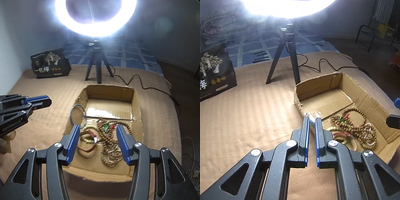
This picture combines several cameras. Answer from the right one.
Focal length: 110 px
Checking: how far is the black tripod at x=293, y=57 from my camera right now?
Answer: Roughly 0.292 m.
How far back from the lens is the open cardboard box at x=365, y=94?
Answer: Roughly 0.271 m.
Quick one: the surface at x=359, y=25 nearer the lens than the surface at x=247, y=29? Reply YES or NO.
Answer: NO.
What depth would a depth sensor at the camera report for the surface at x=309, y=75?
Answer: Roughly 0.399 m.
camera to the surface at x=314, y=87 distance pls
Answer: Roughly 0.310 m.
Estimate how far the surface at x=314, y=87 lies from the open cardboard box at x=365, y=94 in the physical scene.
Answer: Roughly 0.143 m.
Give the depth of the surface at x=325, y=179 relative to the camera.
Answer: Roughly 0.187 m.
